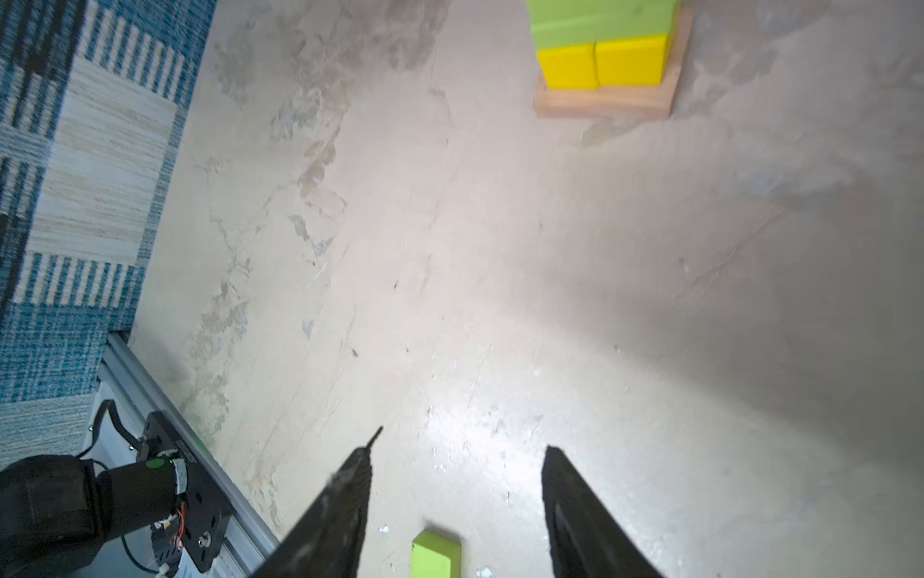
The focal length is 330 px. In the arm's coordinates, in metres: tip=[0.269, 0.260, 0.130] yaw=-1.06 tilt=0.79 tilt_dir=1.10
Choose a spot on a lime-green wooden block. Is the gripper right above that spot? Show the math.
Lime-green wooden block: pixel (434, 552)
Spot straight below the gripper: (548, 404)
Gap right in the image ≈ -0.072 m
Gap up in the image ≈ -0.087 m
Image right, in the arm's axes = (cos(yaw), sin(yaw)) = (cos(-1.06), sin(-1.06)) = (0.489, -0.872)
Image up, in the arm's axes = (-sin(yaw), cos(yaw)) = (0.872, 0.489)
Move = gap right × image right + gap up × image up = -0.072 × (0.489, -0.872) + (-0.087) × (0.872, 0.489) = (-0.111, 0.020) m
New position = tip + move = (0.269, 0.260) + (-0.111, 0.020) = (0.158, 0.280) m
Length of the move = √((-0.111)² + 0.020²) = 0.113 m
Lined up (within 0.02 m)? 0.113 ≥ 0.02, so no
